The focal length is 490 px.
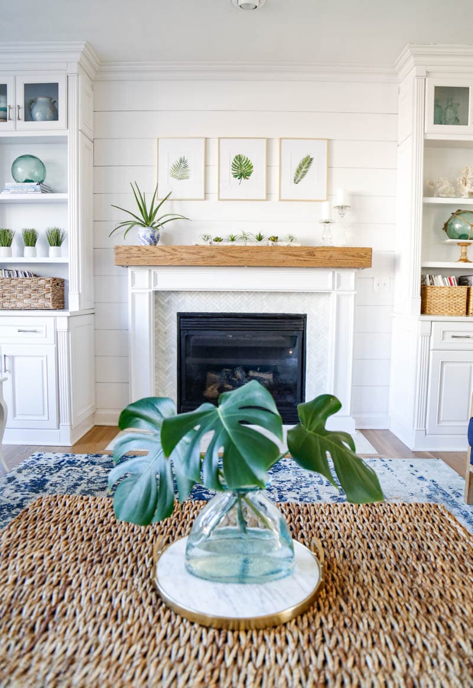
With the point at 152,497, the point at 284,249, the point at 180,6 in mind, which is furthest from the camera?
the point at 284,249

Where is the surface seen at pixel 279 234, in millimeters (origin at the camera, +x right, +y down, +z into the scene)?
(306, -782, 3467)

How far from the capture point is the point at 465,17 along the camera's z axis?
276 cm

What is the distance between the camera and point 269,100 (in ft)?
11.2

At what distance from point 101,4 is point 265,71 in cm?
117

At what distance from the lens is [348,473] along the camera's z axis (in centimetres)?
96

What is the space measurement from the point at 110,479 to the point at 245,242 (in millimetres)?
2573

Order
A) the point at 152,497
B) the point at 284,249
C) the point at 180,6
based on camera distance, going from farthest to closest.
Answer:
1. the point at 284,249
2. the point at 180,6
3. the point at 152,497

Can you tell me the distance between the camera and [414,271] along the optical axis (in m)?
3.20

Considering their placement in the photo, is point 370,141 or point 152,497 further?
point 370,141

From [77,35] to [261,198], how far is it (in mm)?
1512

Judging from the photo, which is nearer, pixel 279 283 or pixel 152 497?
pixel 152 497

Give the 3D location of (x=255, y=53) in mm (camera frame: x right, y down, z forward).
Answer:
(122, -1911, 3197)

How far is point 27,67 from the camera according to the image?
317 centimetres

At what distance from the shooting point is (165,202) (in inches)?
137

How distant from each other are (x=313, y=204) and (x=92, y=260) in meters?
1.63

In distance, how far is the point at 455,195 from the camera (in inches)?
133

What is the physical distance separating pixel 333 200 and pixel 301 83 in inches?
33.0

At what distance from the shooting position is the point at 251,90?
3.40 meters

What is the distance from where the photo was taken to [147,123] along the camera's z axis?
11.3 feet

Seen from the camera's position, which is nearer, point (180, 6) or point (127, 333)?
point (180, 6)

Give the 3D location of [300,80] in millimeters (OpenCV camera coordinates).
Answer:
(443, -1836, 3389)

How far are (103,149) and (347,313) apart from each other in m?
2.08
